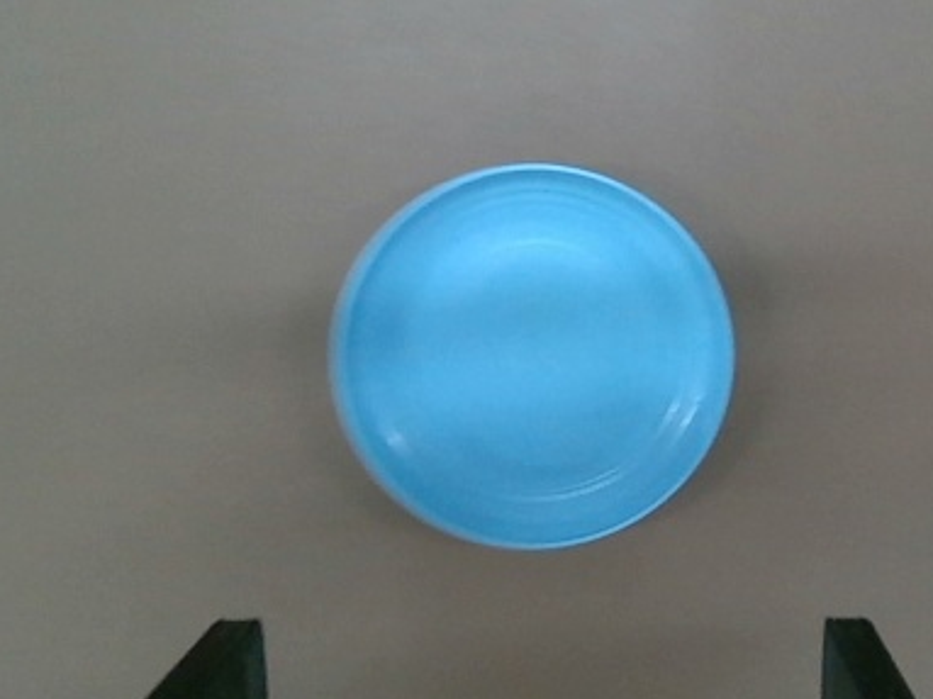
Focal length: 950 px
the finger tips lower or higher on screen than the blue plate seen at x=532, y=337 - lower
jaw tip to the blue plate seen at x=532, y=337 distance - 325 millimetres
